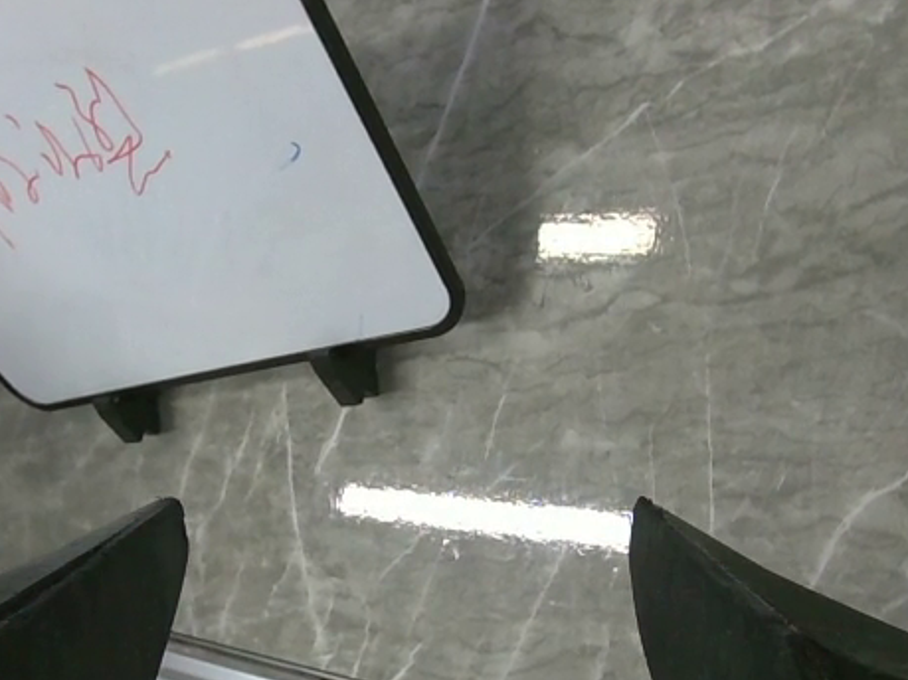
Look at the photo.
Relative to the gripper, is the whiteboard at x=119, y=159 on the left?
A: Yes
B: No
A
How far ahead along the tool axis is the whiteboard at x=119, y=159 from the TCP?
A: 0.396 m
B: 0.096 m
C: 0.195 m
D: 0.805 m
C
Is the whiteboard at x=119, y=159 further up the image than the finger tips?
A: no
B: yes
B
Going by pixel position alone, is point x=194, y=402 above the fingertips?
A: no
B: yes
B
